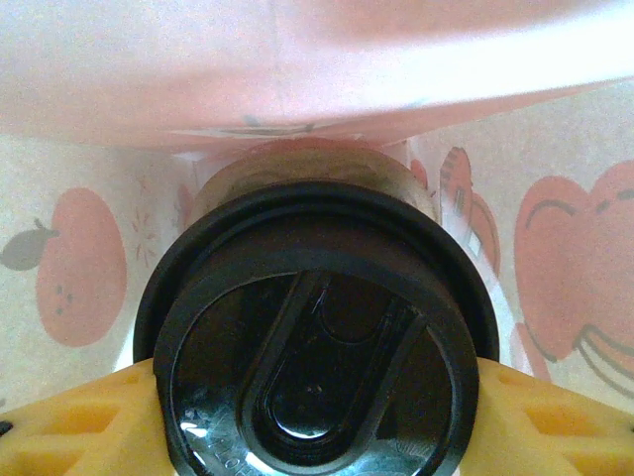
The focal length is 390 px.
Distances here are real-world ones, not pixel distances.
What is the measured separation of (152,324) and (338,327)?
0.147 feet

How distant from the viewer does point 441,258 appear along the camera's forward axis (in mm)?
91

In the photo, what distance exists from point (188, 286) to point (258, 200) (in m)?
0.023

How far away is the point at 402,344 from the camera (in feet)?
0.259

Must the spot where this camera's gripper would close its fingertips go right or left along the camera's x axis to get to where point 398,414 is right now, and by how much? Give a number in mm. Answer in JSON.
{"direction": "right", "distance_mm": 17}

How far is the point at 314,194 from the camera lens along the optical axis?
8.5 cm

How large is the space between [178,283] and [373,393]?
5.1cm

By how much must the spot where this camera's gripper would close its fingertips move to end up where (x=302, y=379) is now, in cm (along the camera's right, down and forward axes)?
(-0.3, -0.4, -0.9)

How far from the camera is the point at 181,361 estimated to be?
0.266 ft

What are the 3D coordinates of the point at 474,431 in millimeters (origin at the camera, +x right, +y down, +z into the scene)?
(35, 42, 84)

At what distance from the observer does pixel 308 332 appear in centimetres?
8.2

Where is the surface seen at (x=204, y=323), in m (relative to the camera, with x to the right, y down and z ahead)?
(-0.022, 0.017, 0.080)

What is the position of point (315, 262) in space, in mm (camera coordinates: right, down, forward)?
(1, 4, 72)

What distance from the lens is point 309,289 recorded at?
7.7 cm

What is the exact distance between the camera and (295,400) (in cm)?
8.5

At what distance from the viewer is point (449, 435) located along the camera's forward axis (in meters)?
0.081

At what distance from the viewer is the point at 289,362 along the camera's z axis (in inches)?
3.29

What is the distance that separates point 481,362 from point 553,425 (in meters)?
0.022

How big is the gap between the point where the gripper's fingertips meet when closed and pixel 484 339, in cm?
4.2

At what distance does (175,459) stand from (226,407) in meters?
0.017

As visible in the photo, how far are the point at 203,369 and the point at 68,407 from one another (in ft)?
0.081
